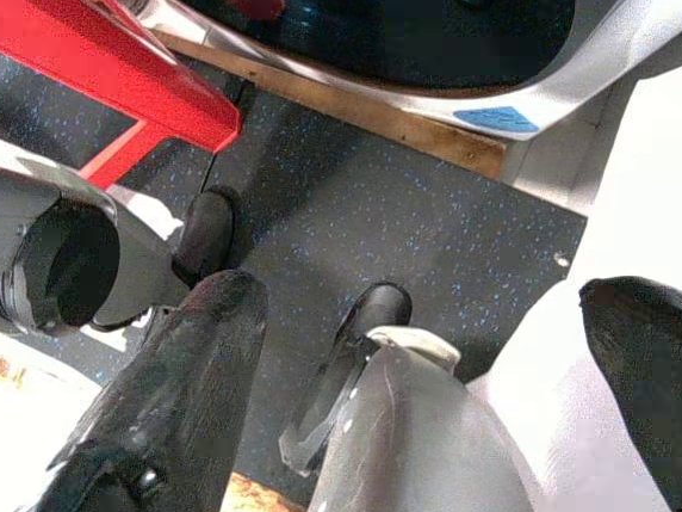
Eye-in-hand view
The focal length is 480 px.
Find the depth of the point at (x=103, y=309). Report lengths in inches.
13.4 inches.
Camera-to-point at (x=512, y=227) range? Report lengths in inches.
23.4 inches.
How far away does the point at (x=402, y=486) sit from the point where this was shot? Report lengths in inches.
5.2 inches.
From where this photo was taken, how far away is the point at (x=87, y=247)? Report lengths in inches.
11.2 inches.
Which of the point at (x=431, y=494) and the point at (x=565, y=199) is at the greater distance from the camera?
The point at (x=565, y=199).
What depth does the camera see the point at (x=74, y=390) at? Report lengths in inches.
27.4 inches.
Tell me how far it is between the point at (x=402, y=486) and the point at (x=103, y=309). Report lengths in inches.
10.9 inches.
